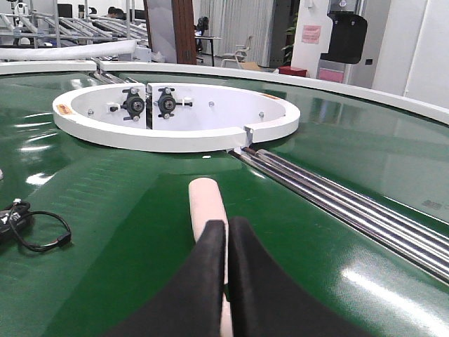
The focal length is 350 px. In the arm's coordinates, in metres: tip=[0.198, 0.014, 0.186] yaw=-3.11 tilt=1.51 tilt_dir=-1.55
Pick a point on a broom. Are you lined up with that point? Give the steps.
Broom: at (205, 200)
Spot straight below the gripper: below the picture
Gap right in the picture ≈ -0.007 m
Gap up in the picture ≈ 0.247 m
Picture right, in the arm's axes = (cos(yaw), sin(yaw)) = (cos(-3.11), sin(-3.11)) = (-1.000, -0.032)
Picture up, in the arm's axes = (-sin(yaw), cos(yaw)) = (0.032, -1.000)
Move = gap right × picture right + gap up × picture up = -0.007 × (-1.000, -0.032) + 0.247 × (0.032, -1.000) = (0.015, -0.247) m
New position = tip + move = (0.198, 0.014) + (0.015, -0.247) = (0.213, -0.233) m
Length of the move = √(0.015² + (-0.247)²) = 0.247 m
Lined up (within 0.02 m)? 0.247 ≥ 0.02, so no
